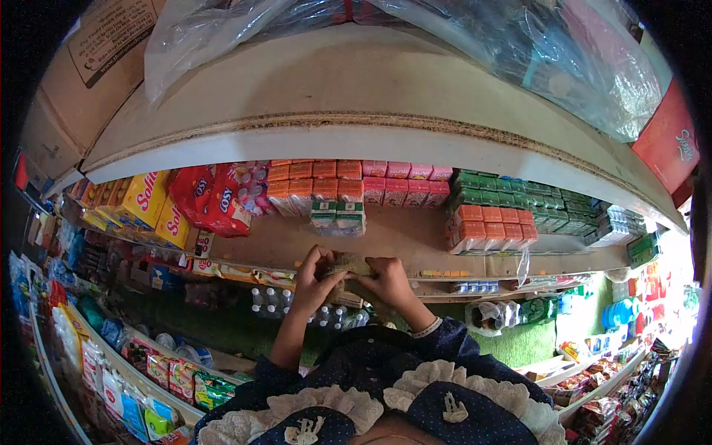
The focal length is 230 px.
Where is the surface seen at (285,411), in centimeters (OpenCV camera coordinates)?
(-8.0, 19.8, 18.0)

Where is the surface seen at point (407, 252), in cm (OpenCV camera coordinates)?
(11.7, 5.6, 54.1)

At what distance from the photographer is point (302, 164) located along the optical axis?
0.481 meters

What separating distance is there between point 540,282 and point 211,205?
1.259m

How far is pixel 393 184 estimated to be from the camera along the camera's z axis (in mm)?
494

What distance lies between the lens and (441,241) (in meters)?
0.537

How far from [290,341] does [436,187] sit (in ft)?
1.453

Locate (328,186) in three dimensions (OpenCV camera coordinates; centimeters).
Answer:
(-6.1, -8.7, 45.7)

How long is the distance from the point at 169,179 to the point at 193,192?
10.3 cm

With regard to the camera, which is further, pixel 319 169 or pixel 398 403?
pixel 319 169

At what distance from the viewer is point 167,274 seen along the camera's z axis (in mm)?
1135

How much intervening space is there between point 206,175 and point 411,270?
583mm

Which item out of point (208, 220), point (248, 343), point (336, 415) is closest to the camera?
point (336, 415)

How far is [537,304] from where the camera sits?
1179 mm

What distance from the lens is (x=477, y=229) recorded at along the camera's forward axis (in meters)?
0.420

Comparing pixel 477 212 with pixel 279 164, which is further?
pixel 279 164

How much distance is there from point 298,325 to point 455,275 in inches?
14.68

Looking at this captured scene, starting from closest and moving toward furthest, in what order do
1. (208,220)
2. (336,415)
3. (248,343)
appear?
(336,415) → (208,220) → (248,343)

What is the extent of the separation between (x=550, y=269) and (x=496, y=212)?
32.6 centimetres

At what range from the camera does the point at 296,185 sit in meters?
0.457

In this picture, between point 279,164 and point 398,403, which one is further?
point 279,164

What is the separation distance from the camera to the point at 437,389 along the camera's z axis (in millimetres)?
209

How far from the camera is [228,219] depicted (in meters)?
0.486
